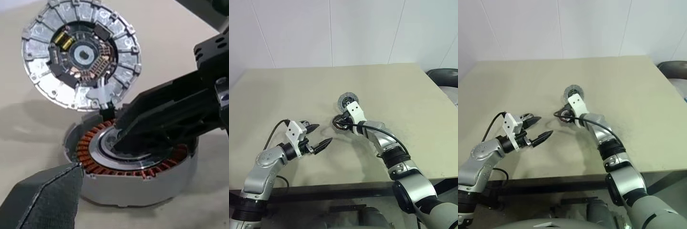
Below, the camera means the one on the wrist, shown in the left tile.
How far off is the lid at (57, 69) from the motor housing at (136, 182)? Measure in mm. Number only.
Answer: 114
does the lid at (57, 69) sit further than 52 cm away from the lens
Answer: no
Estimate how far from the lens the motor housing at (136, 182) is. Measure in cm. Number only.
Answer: 19.1
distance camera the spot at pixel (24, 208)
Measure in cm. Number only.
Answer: 7.2
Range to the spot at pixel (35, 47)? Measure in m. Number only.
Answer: 0.258
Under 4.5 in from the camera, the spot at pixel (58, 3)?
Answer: no
